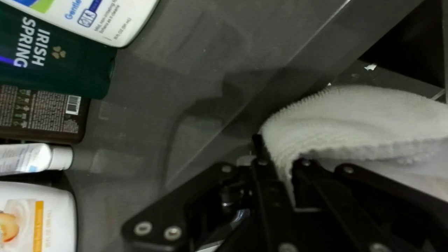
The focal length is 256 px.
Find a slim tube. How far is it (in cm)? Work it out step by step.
Position in the image: (31, 158)
Edge pixels: (35, 142), (37, 172)
Apparent size = sqrt((37 - 35)**2 + (172 - 142)**2) = 30 px
True size ~ 3.6 cm
Depth = focal length * true size / apparent size = 256 * 3.6 / 30 = 30.7 cm
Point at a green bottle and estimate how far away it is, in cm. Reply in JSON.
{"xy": [63, 66], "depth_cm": 24.3}
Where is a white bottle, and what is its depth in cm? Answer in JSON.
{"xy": [105, 24], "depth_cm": 23.3}
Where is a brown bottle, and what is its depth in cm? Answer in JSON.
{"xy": [38, 115], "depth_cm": 26.8}
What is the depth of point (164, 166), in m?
0.197
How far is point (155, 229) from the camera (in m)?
0.084
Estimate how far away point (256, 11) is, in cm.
16.1
